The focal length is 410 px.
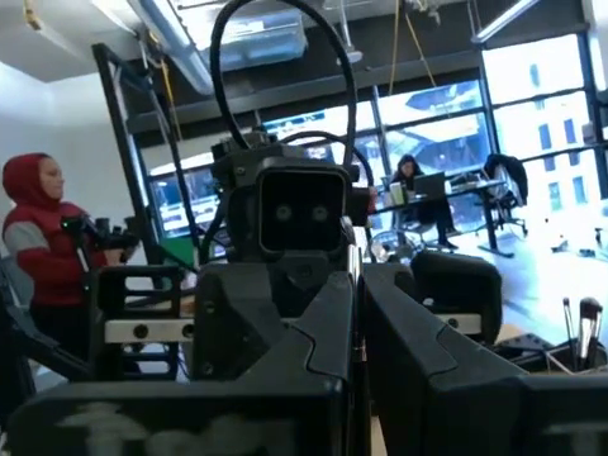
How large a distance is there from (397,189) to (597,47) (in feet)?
8.592

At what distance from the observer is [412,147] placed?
4.507m

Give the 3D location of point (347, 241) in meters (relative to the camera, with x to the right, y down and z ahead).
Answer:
(0.023, 0.007, 0.214)

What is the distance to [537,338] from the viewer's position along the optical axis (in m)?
0.620

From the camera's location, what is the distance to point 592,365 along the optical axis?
455 mm

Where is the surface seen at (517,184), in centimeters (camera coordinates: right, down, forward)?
(234.0, -47.9, 438.4)

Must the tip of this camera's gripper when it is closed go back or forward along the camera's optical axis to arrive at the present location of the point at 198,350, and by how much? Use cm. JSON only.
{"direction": "forward", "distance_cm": 5.8}

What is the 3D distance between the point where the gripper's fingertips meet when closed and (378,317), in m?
0.025

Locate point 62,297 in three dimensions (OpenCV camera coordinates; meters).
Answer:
(-0.947, 0.272, 1.664)

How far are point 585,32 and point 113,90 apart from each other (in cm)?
475.3

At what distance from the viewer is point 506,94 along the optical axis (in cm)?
437.0

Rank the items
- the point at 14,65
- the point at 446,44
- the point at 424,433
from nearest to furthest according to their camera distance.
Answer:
the point at 424,433 < the point at 14,65 < the point at 446,44

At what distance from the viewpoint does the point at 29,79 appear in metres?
3.898

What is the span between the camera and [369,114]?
4.491 meters

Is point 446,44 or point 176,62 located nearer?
point 176,62

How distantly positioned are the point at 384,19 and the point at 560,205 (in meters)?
2.788

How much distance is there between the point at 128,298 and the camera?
0.193 metres

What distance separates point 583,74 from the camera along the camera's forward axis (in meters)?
4.274

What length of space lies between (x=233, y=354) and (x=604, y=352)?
19.22 inches

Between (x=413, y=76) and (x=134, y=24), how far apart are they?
9.073ft

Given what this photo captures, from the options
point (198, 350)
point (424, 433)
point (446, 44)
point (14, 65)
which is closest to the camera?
point (424, 433)

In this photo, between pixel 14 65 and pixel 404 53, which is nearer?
pixel 14 65

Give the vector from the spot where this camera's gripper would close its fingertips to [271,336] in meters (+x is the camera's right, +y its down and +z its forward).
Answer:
(-0.027, 0.019, 0.031)

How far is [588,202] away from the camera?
4.285 metres

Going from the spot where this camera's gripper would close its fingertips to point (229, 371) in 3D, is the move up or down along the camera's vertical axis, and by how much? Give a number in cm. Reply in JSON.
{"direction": "down", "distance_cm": 3.9}

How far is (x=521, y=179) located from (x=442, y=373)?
492.4 cm
